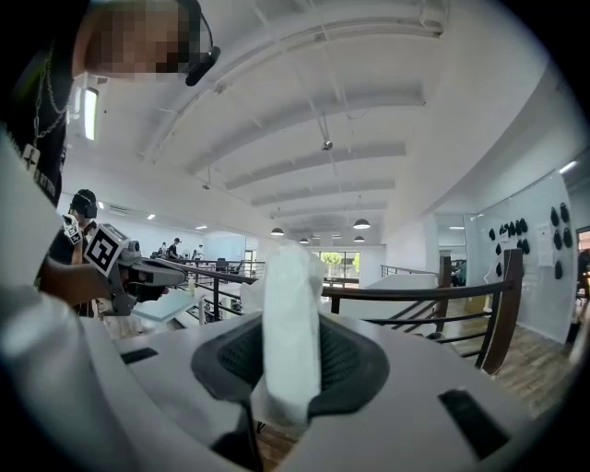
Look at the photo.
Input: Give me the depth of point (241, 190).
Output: Around 4680 millimeters.
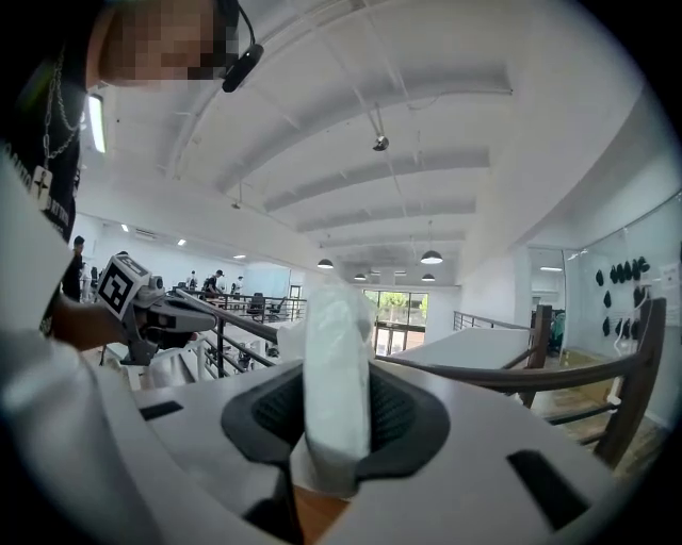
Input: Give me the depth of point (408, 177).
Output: Around 2755 millimeters.
